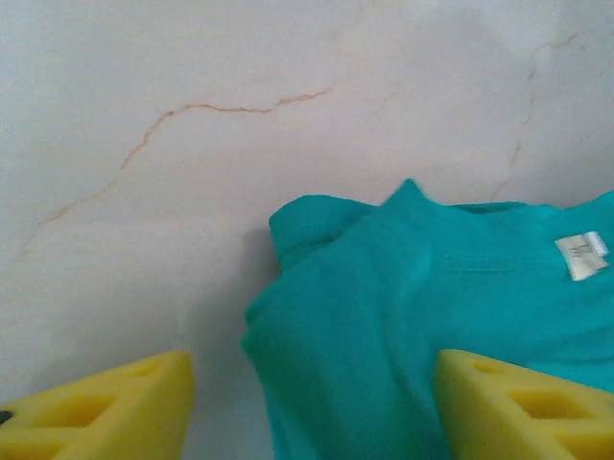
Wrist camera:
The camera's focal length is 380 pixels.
[request] How far from the camera would you say the point at 444,322 is? (in mm) Roughly is fine.
[reply] From the viewpoint of this photo, the point at 444,322 is 106 millimetres away.
[request] How far from the camera would you say the point at 119,144 is? (in mm) Roughly is fine.
[reply] From the viewpoint of this photo, the point at 119,144 is 123 millimetres away.
[request] How far from the camera would you say the point at 43,197 is? (in mm) Roughly is fine.
[reply] From the viewpoint of this photo, the point at 43,197 is 111 millimetres away.
[request] How far from the camera would you say the point at 496,285 is? (in mm) Roughly is fine.
[reply] From the viewpoint of this photo, the point at 496,285 is 117 millimetres away.
[request] How far from the camera would you say the point at 132,287 is? (in mm) Roughly is fine.
[reply] From the viewpoint of this photo, the point at 132,287 is 117 millimetres away.
